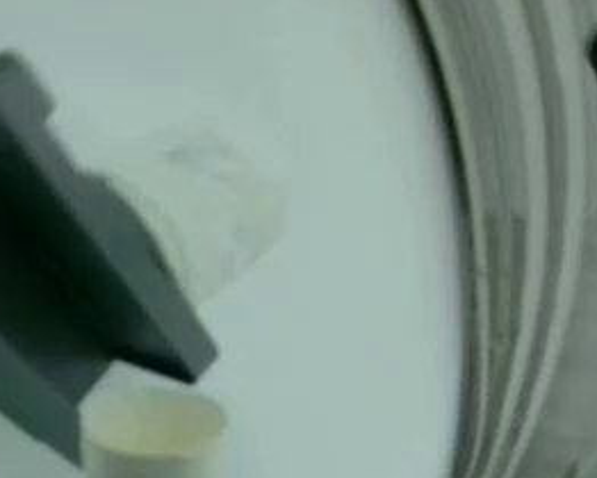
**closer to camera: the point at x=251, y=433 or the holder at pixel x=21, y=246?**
Between the point at x=251, y=433 and the holder at pixel x=21, y=246, the one that comes first in depth is the holder at pixel x=21, y=246.

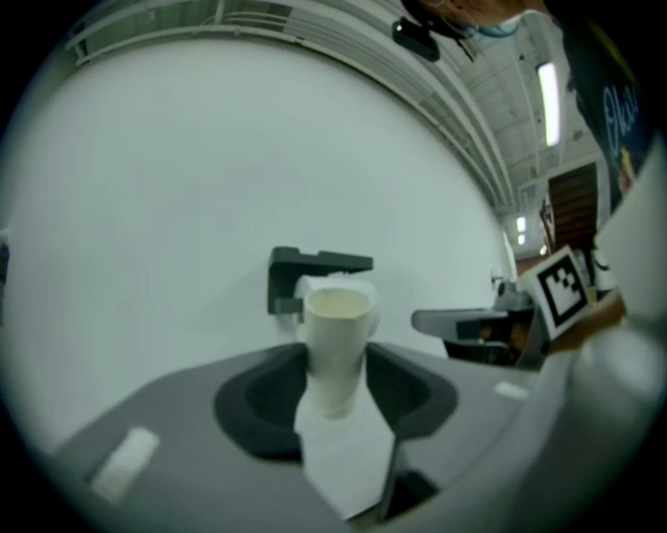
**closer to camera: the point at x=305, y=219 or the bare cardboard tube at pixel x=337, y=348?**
Between the point at x=305, y=219 and the bare cardboard tube at pixel x=337, y=348, the one that comes first in depth is the bare cardboard tube at pixel x=337, y=348.

